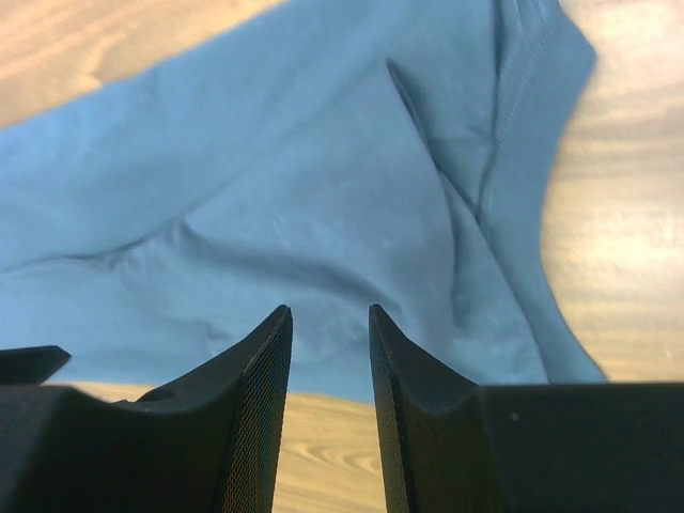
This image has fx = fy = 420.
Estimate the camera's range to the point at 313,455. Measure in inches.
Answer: 12.2 inches
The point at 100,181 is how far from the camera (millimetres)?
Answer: 283 millimetres
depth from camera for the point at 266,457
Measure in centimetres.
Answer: 10.0 centimetres
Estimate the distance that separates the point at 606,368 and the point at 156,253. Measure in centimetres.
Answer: 27.3 centimetres
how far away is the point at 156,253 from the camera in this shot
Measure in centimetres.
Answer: 28.4 centimetres
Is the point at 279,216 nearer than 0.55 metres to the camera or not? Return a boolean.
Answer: true
